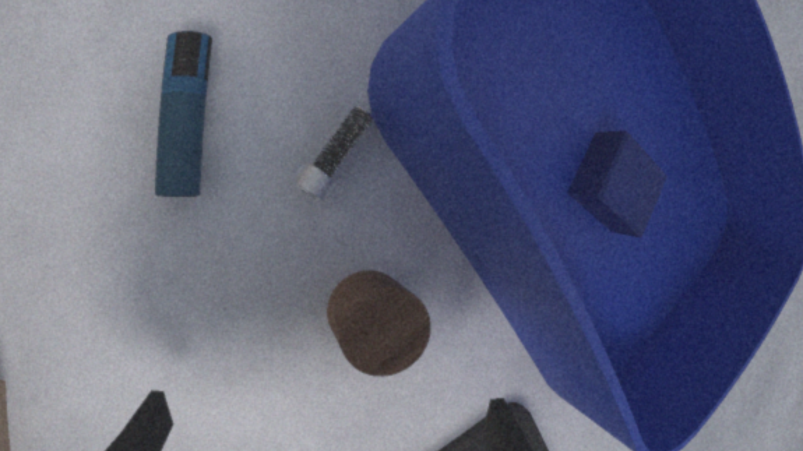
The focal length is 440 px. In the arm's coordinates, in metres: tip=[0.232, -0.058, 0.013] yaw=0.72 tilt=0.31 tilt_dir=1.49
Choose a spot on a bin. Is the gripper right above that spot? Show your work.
Bin: at (543, 102)
Spot straight below the gripper: (308, 366)
Error right in the image ≈ 0.089 m
Error up in the image ≈ 0.097 m
Image right, in the arm's axes = (cos(yaw), sin(yaw)) = (cos(0.72), sin(0.72)) = (0.752, 0.659)
Image up, in the arm's axes = (-sin(yaw), cos(yaw)) = (-0.659, 0.752)
Move = error right · image right + error up · image up = 0.089 · (0.752, 0.659) + 0.097 · (-0.659, 0.752) = (0.003, 0.132) m
Goal = tip + move = (0.232, -0.058) + (0.003, 0.132) = (0.235, 0.074) m
Distance to move = √(0.003² + 0.132²) = 0.132 m
Lined up (within 0.02 m)? 0.132 ≥ 0.02, so no
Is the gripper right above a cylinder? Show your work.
Cylinder: at (377, 323)
Spot straight below the gripper: (308, 366)
Error right in the image ≈ 0.018 m
Error up in the image ≈ 0.023 m
Image right, in the arm's axes = (cos(yaw), sin(yaw)) = (cos(0.72), sin(0.72)) = (0.752, 0.659)
Image up, in the arm's axes = (-sin(yaw), cos(yaw)) = (-0.659, 0.752)
Move = error right · image right + error up · image up = 0.018 · (0.752, 0.659) + 0.023 · (-0.659, 0.752) = (-0.002, 0.029) m
Goal = tip + move = (0.232, -0.058) + (-0.002, 0.029) = (0.230, -0.029) m
Distance to move = √((-0.002)² + 0.029²) = 0.029 m
Lined up (within 0.02 m)? 0.029 ≥ 0.02, so no
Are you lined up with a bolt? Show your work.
Bolt: at (331, 155)
Spot straight below the gripper: (308, 366)
Error right in the image ≈ 0.007 m
Error up in the image ≈ 0.073 m
Image right, in the arm's axes = (cos(yaw), sin(yaw)) = (cos(0.72), sin(0.72)) = (0.752, 0.659)
Image up, in the arm's axes = (-sin(yaw), cos(yaw)) = (-0.659, 0.752)
Move = error right · image right + error up · image up = 0.007 · (0.752, 0.659) + 0.073 · (-0.659, 0.752) = (-0.043, 0.060) m
Goal = tip + move = (0.232, -0.058) + (-0.043, 0.060) = (0.189, 0.002) m
Distance to move = √((-0.043)² + 0.060²) = 0.074 m
Lined up (within 0.02 m)? 0.074 ≥ 0.02, so no
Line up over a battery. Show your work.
Battery: at (182, 115)
Spot straight below the gripper: (308, 366)
Error right in the image ≈ -0.038 m
Error up in the image ≈ 0.085 m
Image right, in the arm's axes = (cos(yaw), sin(yaw)) = (cos(0.72), sin(0.72)) = (0.752, 0.659)
Image up, in the arm's axes = (-sin(yaw), cos(yaw)) = (-0.659, 0.752)
Move = error right · image right + error up · image up = -0.038 · (0.752, 0.659) + 0.085 · (-0.659, 0.752) = (-0.085, 0.039) m
Goal = tip + move = (0.232, -0.058) + (-0.085, 0.039) = (0.147, -0.019) m
Distance to move = √((-0.085)² + 0.039²) = 0.094 m
Lined up to begin with (within 0.02 m)? 0.094 ≥ 0.02, so no
